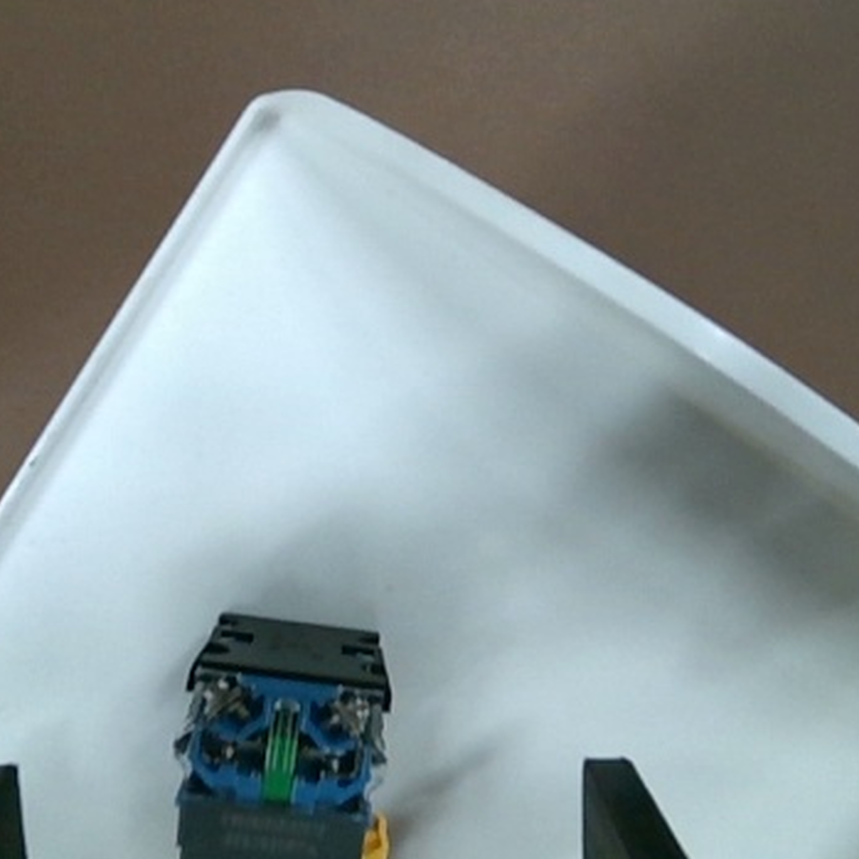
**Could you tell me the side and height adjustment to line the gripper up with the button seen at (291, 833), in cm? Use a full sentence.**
The lateral and vertical move bringing the gripper in line with the button seen at (291, 833) is 0.2 cm left and 0.9 cm down.

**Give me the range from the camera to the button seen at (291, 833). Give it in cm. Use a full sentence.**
Looking through the camera, the button seen at (291, 833) is about 16.2 cm away.

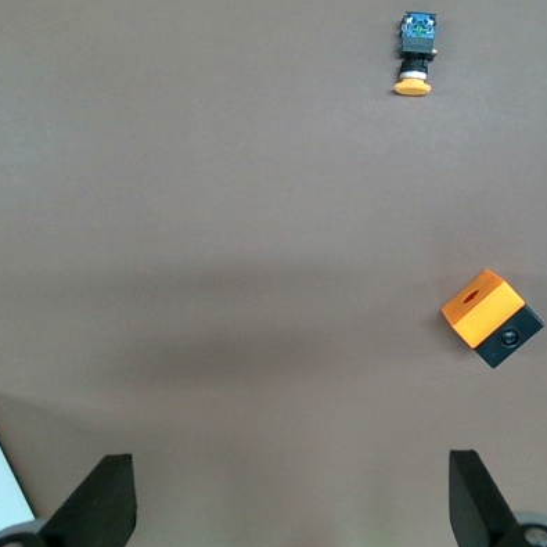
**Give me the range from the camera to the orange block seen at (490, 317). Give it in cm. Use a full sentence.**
Looking through the camera, the orange block seen at (490, 317) is about 55.0 cm away.

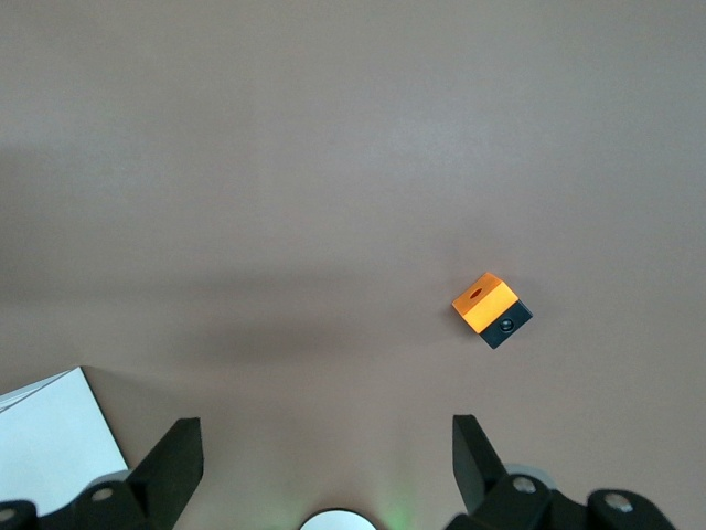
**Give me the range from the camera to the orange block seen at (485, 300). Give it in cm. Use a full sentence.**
Looking through the camera, the orange block seen at (485, 300) is about 56.8 cm away.

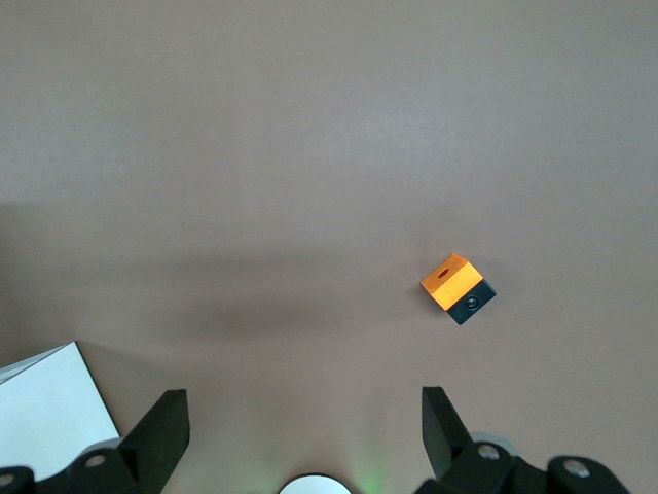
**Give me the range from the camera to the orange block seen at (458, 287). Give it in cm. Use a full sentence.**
Looking through the camera, the orange block seen at (458, 287) is about 56.7 cm away.

